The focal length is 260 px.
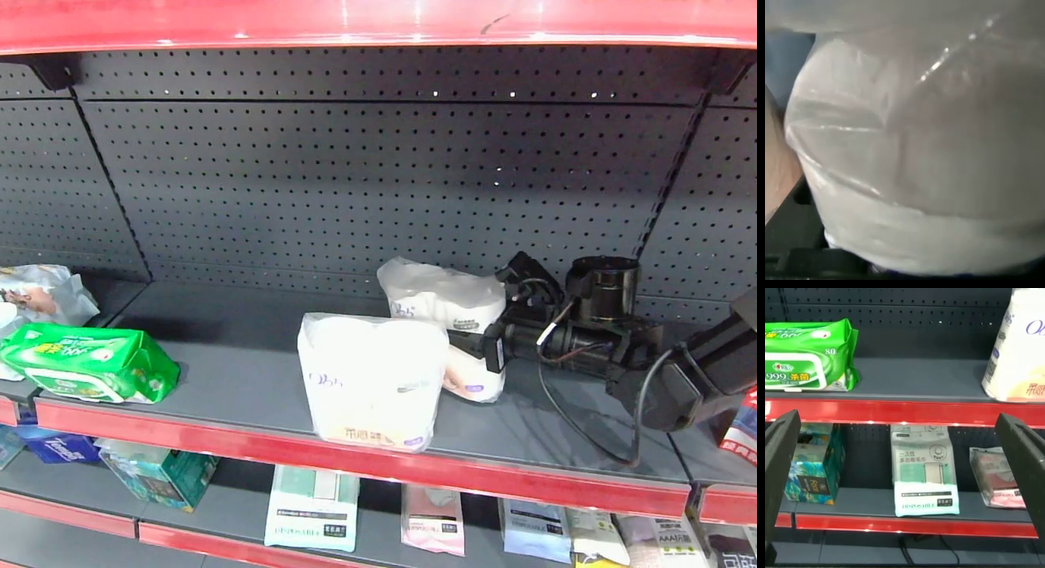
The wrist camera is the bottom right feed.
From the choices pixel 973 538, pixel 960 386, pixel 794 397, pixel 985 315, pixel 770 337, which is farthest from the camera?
pixel 973 538

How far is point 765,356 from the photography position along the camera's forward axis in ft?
1.154

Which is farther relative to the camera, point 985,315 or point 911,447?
point 911,447

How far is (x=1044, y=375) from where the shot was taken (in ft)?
1.343

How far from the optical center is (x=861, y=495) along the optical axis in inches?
28.15

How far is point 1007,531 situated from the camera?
0.723 m

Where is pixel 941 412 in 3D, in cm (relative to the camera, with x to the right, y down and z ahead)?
(6.0, -2.5, 43.1)

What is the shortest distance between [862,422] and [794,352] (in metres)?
0.149

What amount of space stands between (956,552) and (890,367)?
2.576 ft

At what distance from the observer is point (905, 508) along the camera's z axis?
26.32 inches

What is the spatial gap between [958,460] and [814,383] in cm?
56.8

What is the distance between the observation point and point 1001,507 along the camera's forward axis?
739 millimetres

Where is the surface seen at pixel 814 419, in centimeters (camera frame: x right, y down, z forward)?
(-15.0, -1.5, 41.7)

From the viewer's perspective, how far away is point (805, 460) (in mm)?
561

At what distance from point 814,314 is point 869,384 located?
291mm

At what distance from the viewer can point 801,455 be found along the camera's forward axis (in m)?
0.568

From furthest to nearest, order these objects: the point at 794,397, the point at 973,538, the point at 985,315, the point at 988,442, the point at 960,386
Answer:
1. the point at 973,538
2. the point at 988,442
3. the point at 985,315
4. the point at 960,386
5. the point at 794,397

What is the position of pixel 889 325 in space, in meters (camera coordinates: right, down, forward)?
(-0.037, -0.250, 0.630)

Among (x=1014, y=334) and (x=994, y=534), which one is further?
(x=994, y=534)

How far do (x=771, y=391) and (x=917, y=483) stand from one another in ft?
1.425

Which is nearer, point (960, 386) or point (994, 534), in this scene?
point (960, 386)

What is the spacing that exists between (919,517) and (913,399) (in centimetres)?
38.0

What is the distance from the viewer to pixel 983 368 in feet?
1.697
